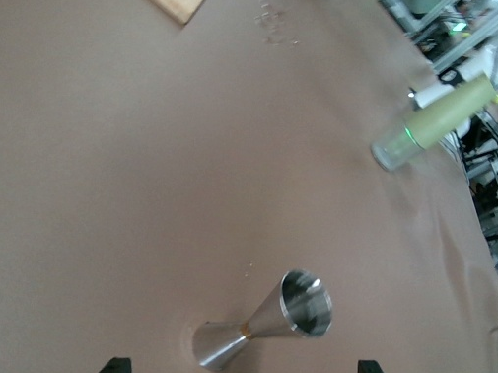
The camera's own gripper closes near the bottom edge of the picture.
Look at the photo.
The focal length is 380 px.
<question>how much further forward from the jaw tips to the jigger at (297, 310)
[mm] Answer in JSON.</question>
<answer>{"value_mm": 89}</answer>
